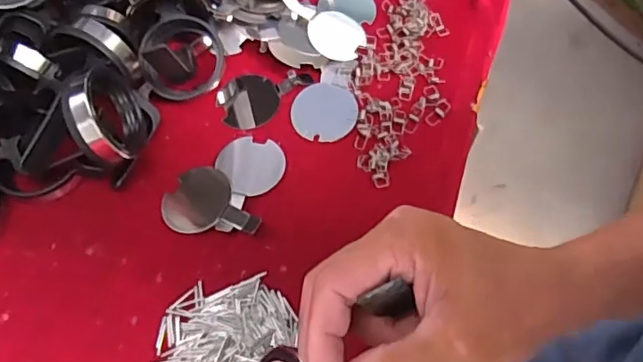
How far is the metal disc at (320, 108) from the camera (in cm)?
45.2
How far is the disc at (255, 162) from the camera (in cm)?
42.6
